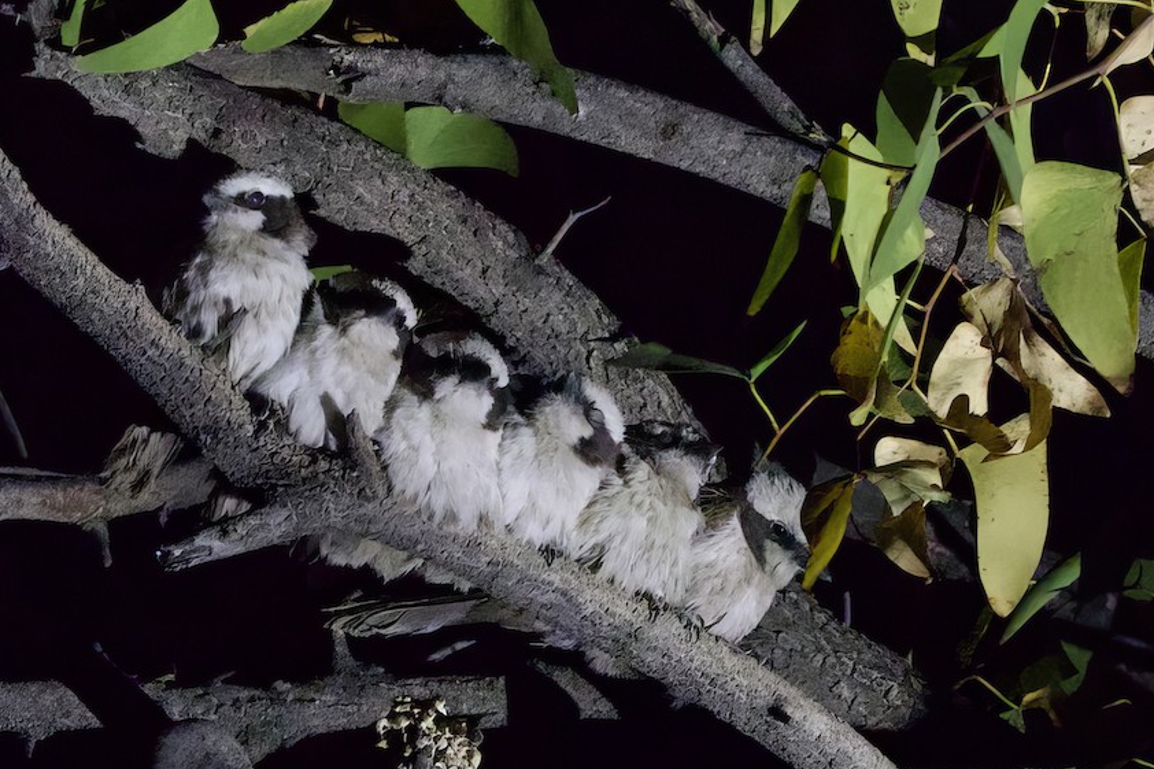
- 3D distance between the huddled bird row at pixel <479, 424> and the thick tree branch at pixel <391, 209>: 11cm
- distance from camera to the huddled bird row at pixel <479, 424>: 60cm
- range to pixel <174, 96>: 59cm
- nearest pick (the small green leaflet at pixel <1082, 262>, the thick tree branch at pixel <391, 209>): the small green leaflet
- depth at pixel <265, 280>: 58cm
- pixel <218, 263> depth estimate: 58cm
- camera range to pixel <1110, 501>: 72cm
